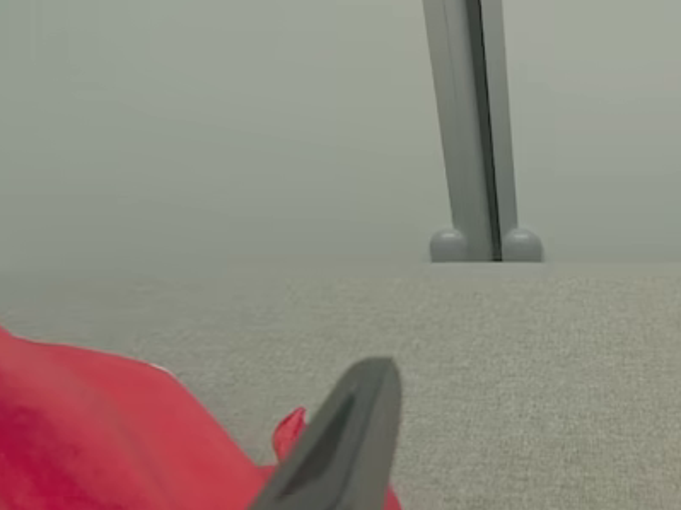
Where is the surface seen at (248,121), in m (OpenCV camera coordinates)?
(-0.085, -0.127, 0.864)

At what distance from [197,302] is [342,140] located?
0.377 metres

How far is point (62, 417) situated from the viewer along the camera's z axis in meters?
0.290

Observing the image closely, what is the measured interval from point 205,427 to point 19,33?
0.667m

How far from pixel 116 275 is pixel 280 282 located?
0.117 meters

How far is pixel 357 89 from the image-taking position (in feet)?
2.676

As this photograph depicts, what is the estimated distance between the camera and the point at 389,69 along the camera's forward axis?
31.36 inches

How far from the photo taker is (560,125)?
0.767 metres

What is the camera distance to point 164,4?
2.736 ft

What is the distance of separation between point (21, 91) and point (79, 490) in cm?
72.2

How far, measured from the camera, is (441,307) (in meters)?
0.450

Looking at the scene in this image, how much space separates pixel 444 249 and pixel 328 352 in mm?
462

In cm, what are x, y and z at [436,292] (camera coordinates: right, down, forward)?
(5.1, 2.0, 46.9)

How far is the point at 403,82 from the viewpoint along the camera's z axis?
799mm

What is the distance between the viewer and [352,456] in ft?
0.287

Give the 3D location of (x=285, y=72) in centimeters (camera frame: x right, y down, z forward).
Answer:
(-4.8, -16.9, 82.9)

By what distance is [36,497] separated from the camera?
0.277 m
